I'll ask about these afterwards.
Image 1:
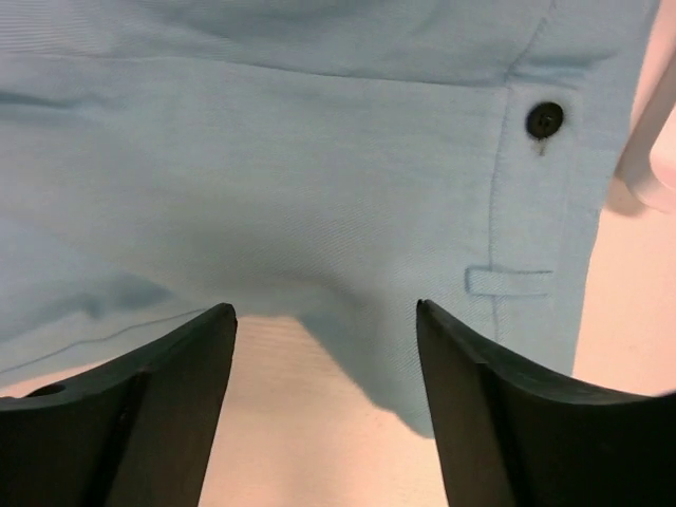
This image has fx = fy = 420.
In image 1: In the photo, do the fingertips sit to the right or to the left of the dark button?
left

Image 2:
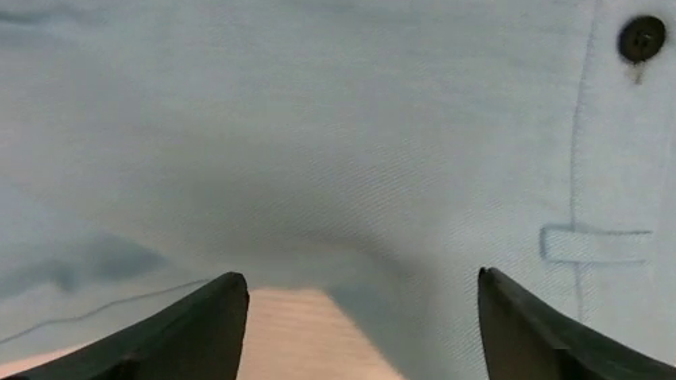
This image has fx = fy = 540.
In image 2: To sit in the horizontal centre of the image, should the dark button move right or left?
left

